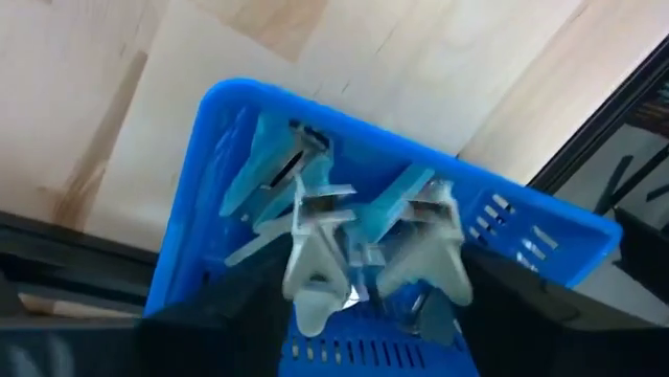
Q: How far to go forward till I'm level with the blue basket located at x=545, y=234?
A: Approximately 1.4 in.
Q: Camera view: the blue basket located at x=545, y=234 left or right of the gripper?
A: Right.
